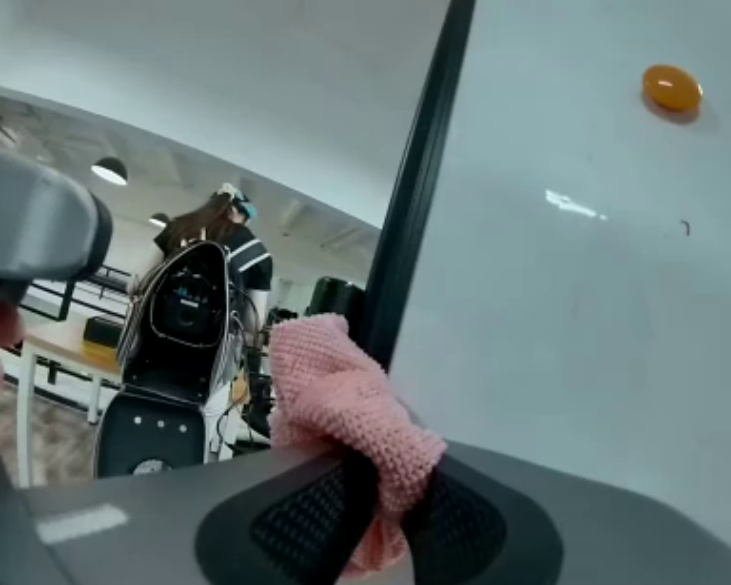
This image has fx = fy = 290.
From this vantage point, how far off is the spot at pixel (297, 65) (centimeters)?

I'd estimate 239.0 cm.

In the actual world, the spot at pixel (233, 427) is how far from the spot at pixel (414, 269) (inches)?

Roughly 47.0 in in a straight line.

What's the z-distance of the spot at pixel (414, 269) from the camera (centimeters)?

Estimated at 12.7 cm.

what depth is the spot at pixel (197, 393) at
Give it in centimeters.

Around 74.4 cm.

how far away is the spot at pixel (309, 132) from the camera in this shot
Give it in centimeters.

249.5 cm.

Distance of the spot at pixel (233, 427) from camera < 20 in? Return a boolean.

False

